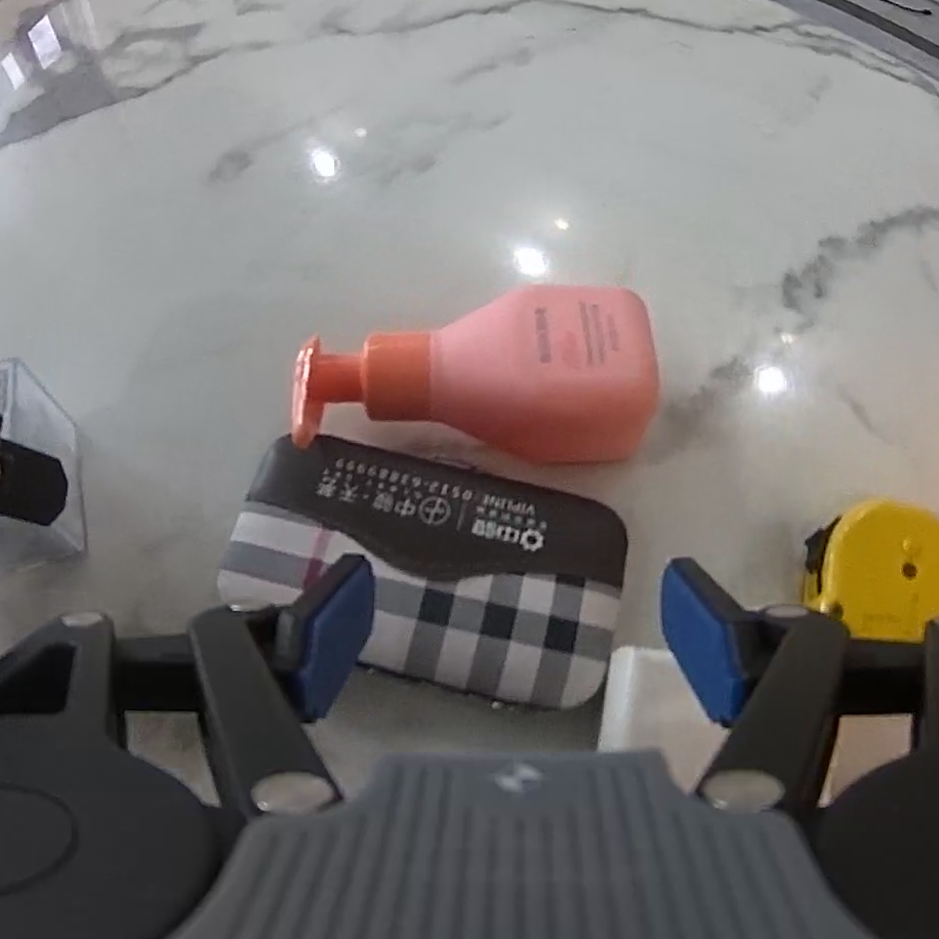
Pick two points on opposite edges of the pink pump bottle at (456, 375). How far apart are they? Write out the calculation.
Real size ≈ 10.4 cm
Edges: (292, 375), (659, 375)
Size in pixels = 659 - 292 = 367 px
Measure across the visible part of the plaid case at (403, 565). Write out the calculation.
Real size ≈ 10.7 cm
Edges: (233, 524), (617, 618)
Size in pixels = sqrt((617 - 233)^2 + (618 - 524)^2) = 395 px
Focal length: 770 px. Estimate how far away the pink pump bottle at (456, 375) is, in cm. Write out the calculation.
Depth = focal length * real size / size in pixels = 770 * 10.4 / 367 = 21.8 cm
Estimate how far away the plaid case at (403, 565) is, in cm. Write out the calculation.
Depth = focal length * real size / size in pixels = 770 * 10.7 / 395 = 20.9 cm
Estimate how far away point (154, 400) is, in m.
0.240
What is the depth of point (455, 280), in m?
0.273
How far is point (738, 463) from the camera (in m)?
0.244
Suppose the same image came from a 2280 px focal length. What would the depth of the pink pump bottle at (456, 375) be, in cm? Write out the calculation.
Depth = focal length * real size / size in pixels = 2280 * 10.4 / 367 = 64.6 cm
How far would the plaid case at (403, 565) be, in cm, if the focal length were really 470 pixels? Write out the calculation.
Depth = focal length * real size / size in pixels = 470 * 10.7 / 395 = 12.7 cm
